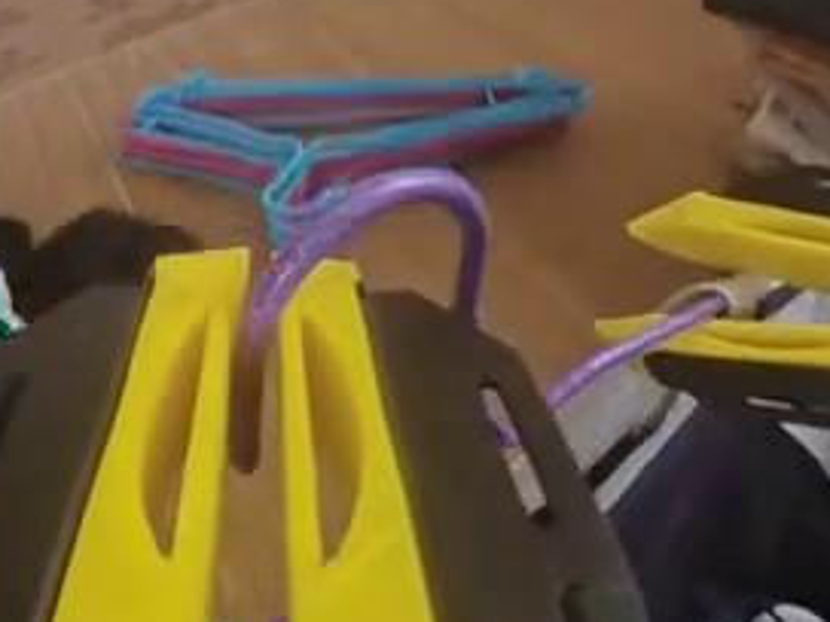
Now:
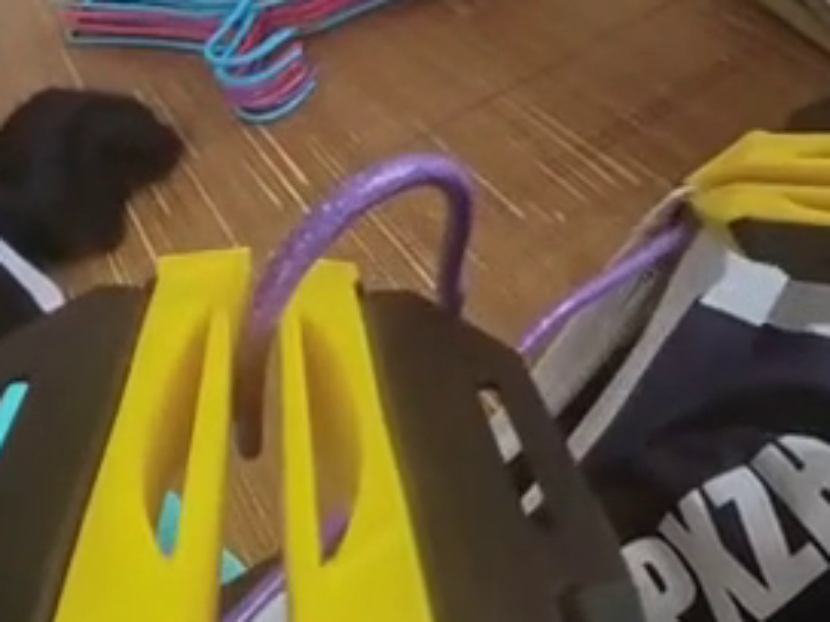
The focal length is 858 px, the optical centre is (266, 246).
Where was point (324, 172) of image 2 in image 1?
hidden
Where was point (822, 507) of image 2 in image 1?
out of view
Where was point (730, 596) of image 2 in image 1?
out of view
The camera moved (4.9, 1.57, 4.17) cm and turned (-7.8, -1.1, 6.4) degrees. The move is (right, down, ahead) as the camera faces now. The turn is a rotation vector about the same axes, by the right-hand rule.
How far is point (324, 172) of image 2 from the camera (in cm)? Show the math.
In image 1: hidden, so can't triangulate
Depth ≈ 61.5 cm
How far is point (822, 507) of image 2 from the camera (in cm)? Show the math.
In image 1: out of view, so can't triangulate
Depth ≈ 30.7 cm
